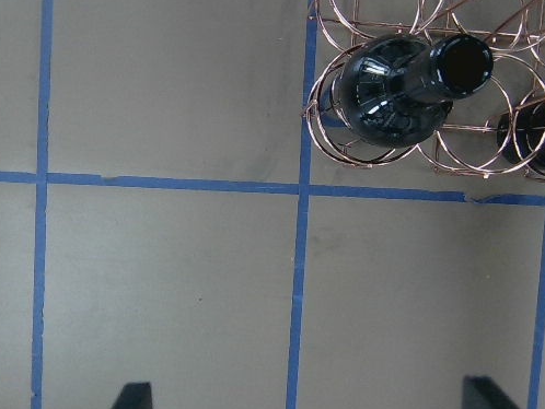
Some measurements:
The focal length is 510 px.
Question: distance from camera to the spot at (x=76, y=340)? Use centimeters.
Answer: 48.4

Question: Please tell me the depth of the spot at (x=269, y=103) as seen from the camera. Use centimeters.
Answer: 47.5

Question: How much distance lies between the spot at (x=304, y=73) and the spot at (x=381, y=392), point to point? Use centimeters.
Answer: 31.5

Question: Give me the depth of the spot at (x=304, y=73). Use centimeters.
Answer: 47.4

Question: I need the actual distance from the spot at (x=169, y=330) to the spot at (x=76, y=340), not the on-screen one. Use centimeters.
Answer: 8.9

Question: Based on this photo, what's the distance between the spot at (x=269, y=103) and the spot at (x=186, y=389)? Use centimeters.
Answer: 28.6

